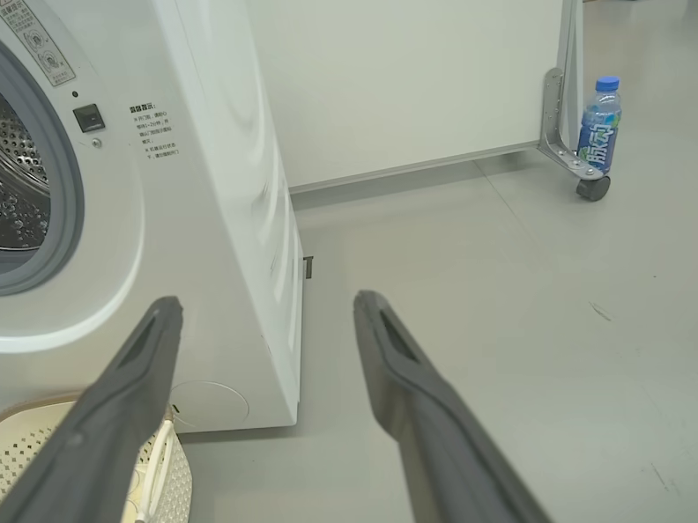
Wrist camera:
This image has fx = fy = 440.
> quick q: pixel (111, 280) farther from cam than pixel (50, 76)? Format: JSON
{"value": true}
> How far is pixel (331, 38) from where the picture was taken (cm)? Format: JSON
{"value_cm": 85.9}
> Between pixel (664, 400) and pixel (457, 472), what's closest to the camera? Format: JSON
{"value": "pixel (457, 472)"}
